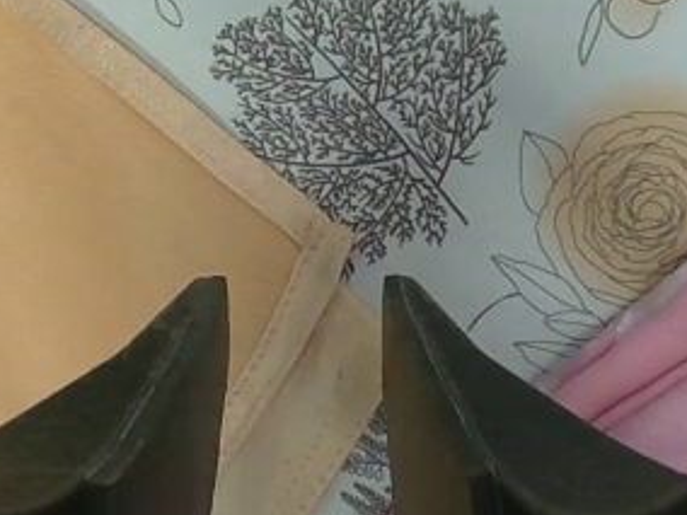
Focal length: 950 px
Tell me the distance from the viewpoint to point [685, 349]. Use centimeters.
~17.5 cm
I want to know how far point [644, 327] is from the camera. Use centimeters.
~17.7 cm
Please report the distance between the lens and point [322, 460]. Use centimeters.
~19.5 cm
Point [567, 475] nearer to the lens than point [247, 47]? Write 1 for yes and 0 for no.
1
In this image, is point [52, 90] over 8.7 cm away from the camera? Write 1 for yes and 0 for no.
1
